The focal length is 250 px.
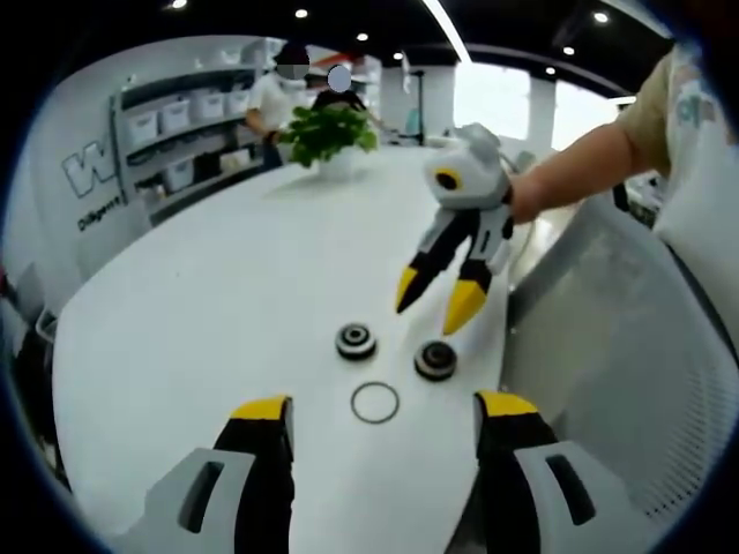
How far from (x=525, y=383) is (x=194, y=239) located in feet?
2.527

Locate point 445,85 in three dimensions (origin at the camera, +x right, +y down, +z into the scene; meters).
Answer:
(1.433, -4.216, 3.848)

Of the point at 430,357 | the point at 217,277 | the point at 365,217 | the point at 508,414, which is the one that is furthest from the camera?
the point at 365,217

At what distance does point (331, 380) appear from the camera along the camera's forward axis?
23.0cm

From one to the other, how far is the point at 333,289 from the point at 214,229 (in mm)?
478

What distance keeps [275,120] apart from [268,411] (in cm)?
179.4

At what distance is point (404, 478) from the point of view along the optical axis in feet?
0.498

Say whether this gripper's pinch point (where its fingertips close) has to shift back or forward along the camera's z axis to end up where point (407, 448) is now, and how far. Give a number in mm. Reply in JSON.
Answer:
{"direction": "forward", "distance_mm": 58}

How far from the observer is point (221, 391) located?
0.684ft

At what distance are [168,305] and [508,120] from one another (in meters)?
5.704

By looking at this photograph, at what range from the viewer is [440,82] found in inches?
151.16

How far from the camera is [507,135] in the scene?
3.910m

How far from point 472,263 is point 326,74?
3667 millimetres

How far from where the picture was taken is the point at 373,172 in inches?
36.56

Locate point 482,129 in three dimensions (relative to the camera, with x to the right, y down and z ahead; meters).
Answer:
(0.094, -0.139, 0.177)

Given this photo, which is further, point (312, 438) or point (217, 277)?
point (217, 277)

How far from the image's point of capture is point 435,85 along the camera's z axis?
392.8cm

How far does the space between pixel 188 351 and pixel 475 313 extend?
34.5 centimetres

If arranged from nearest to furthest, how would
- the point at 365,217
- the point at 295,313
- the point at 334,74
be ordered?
the point at 295,313 → the point at 365,217 → the point at 334,74

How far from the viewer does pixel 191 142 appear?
5.453 ft

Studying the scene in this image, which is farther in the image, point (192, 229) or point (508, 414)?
point (192, 229)

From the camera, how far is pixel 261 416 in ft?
0.272

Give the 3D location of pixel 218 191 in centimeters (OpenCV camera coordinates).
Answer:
(-173.6, -100.9, 213.7)

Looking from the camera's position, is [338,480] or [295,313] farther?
[295,313]

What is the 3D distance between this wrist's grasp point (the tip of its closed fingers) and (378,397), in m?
0.110

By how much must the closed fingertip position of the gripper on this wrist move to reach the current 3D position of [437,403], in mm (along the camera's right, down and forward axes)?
(52, 54, 91)

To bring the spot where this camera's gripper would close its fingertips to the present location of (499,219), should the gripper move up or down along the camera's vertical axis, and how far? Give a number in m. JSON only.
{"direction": "up", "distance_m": 0.118}
